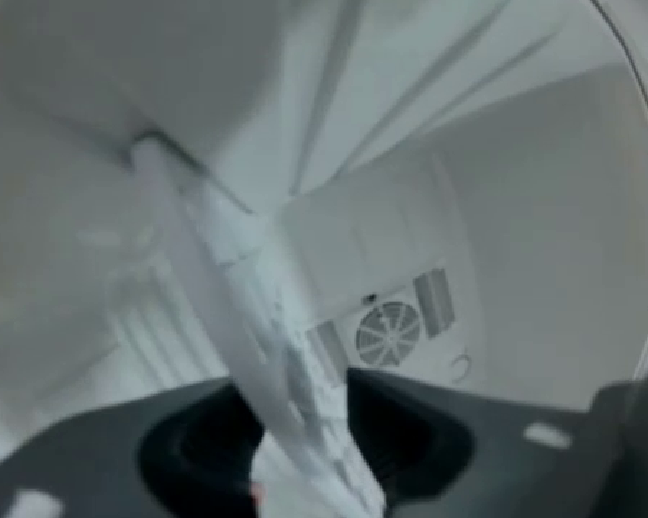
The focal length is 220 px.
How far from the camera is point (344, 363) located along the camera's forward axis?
0.767 ft

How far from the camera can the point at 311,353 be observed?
0.228 m

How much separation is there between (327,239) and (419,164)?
13.7 centimetres

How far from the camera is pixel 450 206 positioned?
0.777 feet

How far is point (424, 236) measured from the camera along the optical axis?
23.7 cm

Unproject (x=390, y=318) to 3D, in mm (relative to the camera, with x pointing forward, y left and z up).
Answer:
(236, -76, -67)

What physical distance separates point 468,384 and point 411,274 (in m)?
0.219

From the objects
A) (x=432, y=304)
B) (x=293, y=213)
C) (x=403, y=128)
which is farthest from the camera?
(x=432, y=304)

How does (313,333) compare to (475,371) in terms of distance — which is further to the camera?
(475,371)

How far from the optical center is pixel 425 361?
256 mm

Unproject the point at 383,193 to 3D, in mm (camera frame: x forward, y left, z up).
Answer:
(224, -64, 70)

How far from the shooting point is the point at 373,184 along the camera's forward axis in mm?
221

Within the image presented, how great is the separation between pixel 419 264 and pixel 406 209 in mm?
64

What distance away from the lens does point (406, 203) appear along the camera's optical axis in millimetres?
230

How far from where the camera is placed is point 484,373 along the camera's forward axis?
26.6 cm

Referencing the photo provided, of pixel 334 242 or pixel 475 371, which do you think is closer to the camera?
pixel 334 242

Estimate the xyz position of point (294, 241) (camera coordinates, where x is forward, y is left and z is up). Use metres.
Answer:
(0.214, 0.029, 0.018)

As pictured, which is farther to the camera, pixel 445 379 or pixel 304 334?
pixel 445 379

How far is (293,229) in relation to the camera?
212mm

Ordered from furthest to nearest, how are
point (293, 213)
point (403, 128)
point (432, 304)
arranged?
point (432, 304) → point (293, 213) → point (403, 128)

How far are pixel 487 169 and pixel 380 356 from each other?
22.6 centimetres

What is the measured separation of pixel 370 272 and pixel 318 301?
6.3cm

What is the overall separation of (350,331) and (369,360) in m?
0.045
